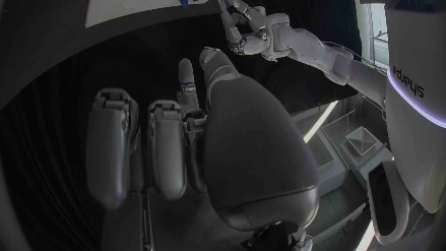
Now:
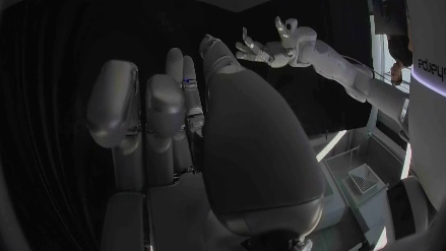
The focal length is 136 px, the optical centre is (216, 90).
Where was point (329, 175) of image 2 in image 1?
[327, 142]
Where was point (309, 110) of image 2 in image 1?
[300, 87]
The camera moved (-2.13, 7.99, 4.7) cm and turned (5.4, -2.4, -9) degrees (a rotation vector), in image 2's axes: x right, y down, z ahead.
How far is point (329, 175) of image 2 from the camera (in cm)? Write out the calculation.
Same point in image 1: (327, 142)
Lens distortion: too large to triangulate
Depth by eye ~ 184.1 cm
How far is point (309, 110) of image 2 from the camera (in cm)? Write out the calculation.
Same point in image 1: (300, 87)
Lens distortion: too large to triangulate
Depth by eye ~ 126.9 cm
